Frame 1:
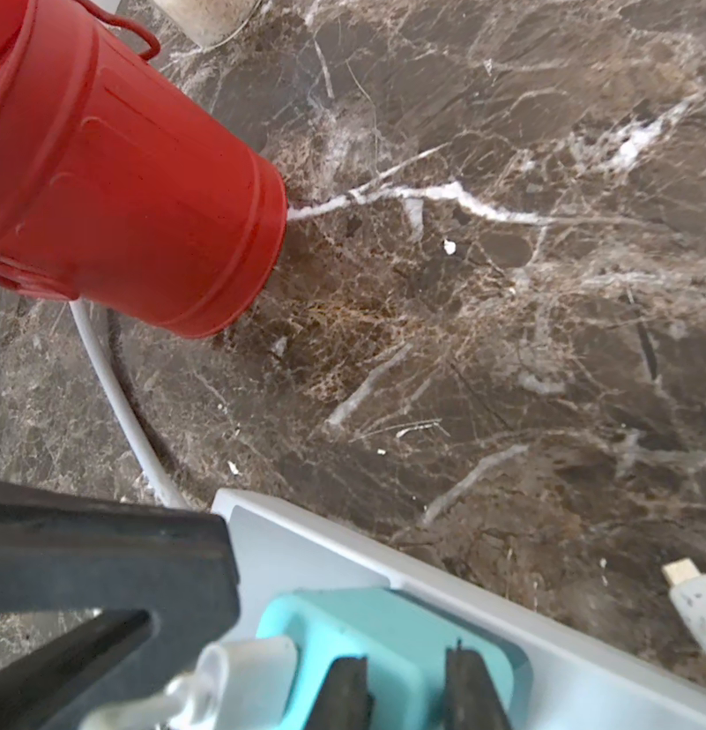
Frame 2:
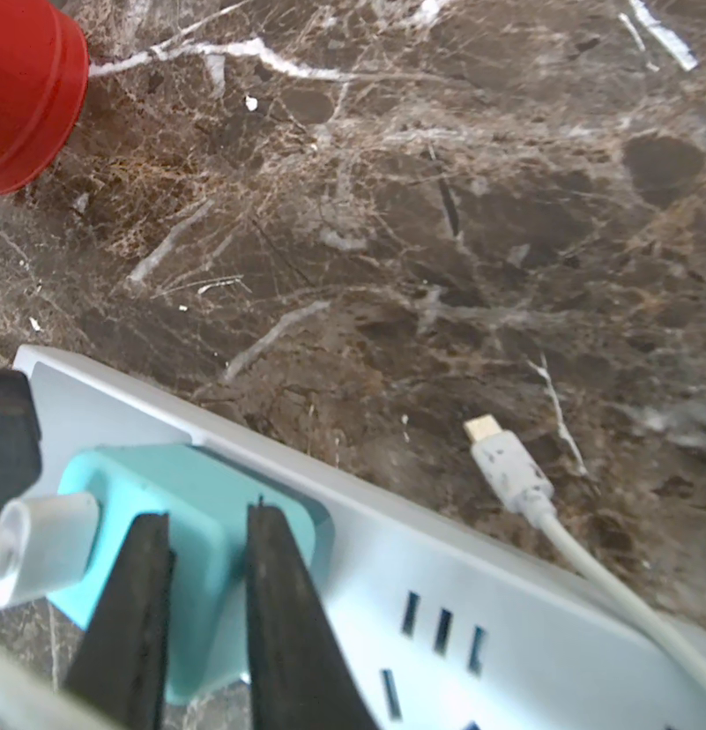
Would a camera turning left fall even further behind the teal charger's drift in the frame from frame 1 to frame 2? no
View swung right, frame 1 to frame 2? yes
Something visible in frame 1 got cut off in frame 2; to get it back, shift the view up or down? up
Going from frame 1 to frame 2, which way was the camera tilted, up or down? down
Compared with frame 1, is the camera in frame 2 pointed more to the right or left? right
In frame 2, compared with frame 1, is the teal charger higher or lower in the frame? higher
